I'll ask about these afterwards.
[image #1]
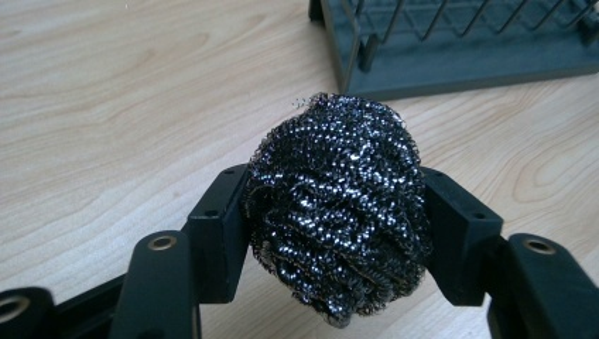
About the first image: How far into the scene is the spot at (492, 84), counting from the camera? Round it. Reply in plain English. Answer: Relative to the camera, the spot at (492, 84) sits at a depth of 0.24 m.
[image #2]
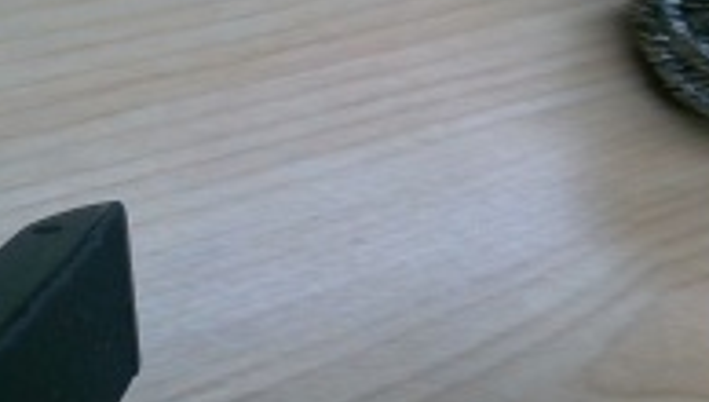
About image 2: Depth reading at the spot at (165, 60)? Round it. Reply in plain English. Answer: The distance between the lens and the spot at (165, 60) is 0.15 m.
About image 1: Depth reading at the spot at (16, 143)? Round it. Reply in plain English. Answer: Seen from the camera, the spot at (16, 143) lies at a depth of 0.18 m.
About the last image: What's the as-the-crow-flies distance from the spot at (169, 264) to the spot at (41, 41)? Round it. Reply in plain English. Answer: Between the spot at (169, 264) and the spot at (41, 41), the distance is 0.05 m.
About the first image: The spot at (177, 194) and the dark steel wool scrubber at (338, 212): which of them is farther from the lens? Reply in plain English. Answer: Between the spot at (177, 194) and the dark steel wool scrubber at (338, 212), the greater distance from the camera belongs to the spot at (177, 194).
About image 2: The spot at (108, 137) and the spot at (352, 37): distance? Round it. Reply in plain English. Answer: The distance from the spot at (108, 137) to the spot at (352, 37) is 0.05 m.
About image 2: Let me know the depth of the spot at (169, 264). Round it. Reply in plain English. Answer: The distance from the camera to the spot at (169, 264) is 0.13 m.
